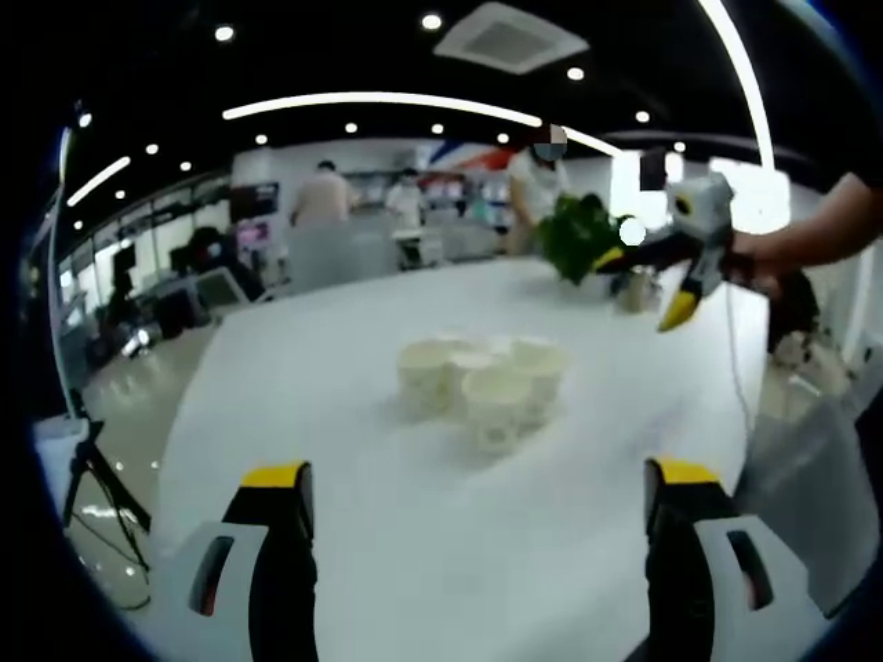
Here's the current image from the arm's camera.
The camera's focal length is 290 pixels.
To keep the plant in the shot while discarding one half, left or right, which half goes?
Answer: left
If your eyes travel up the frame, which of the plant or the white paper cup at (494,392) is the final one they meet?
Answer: the plant
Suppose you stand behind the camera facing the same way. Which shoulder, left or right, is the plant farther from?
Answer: left
